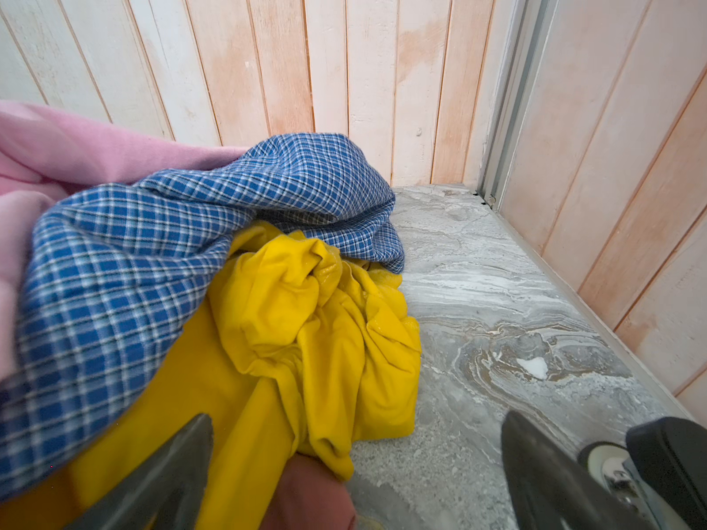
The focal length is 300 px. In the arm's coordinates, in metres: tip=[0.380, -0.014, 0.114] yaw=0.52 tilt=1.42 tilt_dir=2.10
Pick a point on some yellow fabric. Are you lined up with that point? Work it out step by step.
Yellow fabric: pixel (310, 321)
Going straight down, the gripper lands at: (362, 517)
Error right in the image ≈ -0.024 m
Error up in the image ≈ 0.062 m
Image right, in the arm's axes = (cos(yaw), sin(yaw)) = (cos(0.52), sin(0.52)) = (0.868, 0.497)
Image up, in the arm's axes = (-sin(yaw), cos(yaw)) = (-0.497, 0.868)
Move = error right × image right + error up × image up = -0.024 × (0.868, 0.497) + 0.062 × (-0.497, 0.868) = (-0.052, 0.042) m
Target = tip + move = (0.380, -0.014) + (-0.052, 0.042) = (0.328, 0.028) m
Length of the move = √((-0.052)² + 0.042²) = 0.067 m
Lined up (within 0.02 m)? 0.067 ≥ 0.02, so no
